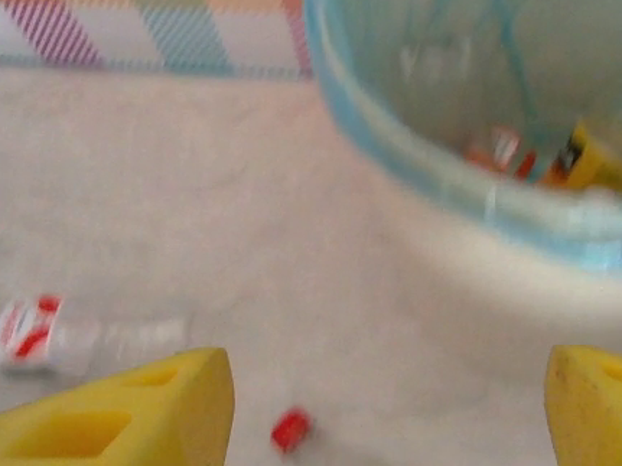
You're trying to reach the bin at 358,117. Move left or right? Left
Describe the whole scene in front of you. The view is blurry and looks onto a pale surface, with a clear, bottle-like item with a red and white label on the left and a small red object near the bottom. A large translucent container with a bluish rim stands at the upper right, with some red, orange and yellow items inside. My two yellow gripper fingers show at the lower corners, and a strip of coloured, striped patches runs along the top left.
Is the point at 602,153 left or right of the gripper, and by how much in centimeters? Right: 15.2 centimetres
How far ahead of the fingertips, along the approach axis, is the point at 602,153 in centimeters? 28.6 centimetres
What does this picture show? It shows my yellow gripper fingers over a light surface where a clear item with a red and white label and a little red object lie near a big see-through container holding a few colourful things.
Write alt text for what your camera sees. Blurry view between yellow gripper fingers of a pale surface with a clear labelled item, a small red object and a translucent tub.
